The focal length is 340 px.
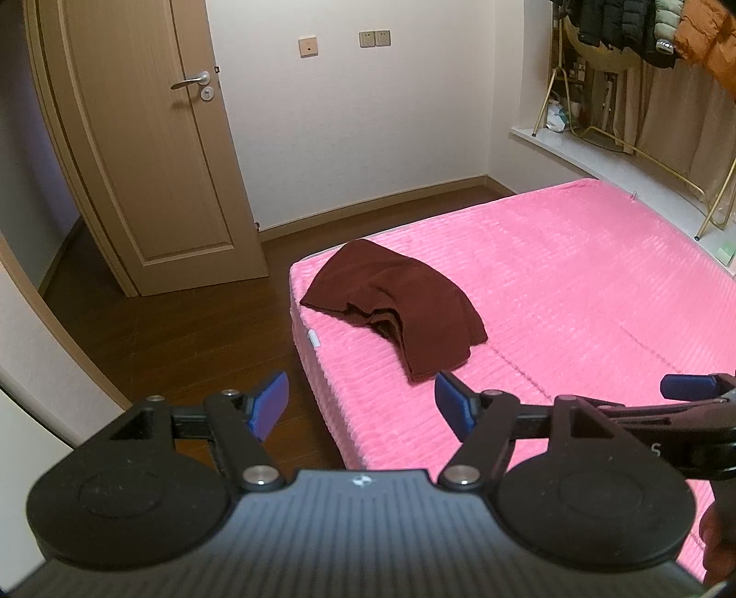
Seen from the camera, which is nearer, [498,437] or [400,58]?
[498,437]

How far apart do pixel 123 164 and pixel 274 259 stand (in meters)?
0.97

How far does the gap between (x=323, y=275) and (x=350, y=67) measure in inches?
53.20

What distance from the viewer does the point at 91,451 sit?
5.5 centimetres

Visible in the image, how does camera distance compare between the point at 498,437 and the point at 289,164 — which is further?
the point at 289,164

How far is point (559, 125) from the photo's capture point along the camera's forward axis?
1.79 metres

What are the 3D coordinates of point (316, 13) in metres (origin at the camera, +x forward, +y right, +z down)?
(1.274, -0.240, -1.457)

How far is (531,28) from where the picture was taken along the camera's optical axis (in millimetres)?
1396

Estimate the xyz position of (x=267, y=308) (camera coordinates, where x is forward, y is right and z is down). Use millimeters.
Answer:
(1551, -447, 45)

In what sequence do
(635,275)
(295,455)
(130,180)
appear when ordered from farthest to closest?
(130,180)
(295,455)
(635,275)

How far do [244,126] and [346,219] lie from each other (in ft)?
2.76

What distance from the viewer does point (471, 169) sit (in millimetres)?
2213

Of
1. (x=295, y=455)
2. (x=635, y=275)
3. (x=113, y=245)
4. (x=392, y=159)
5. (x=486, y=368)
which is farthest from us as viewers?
(x=392, y=159)

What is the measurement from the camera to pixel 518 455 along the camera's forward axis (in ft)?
1.65

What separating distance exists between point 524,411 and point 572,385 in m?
0.63

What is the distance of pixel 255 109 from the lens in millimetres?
1509

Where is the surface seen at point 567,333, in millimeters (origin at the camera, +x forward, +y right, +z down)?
(677, 465, 79)

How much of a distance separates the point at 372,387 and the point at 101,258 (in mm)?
2439

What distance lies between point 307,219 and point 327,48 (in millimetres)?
1018

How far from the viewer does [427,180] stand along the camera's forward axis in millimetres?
2152

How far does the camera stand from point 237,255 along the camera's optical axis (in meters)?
1.65

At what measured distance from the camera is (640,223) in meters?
0.98

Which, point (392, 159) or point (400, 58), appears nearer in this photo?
point (400, 58)
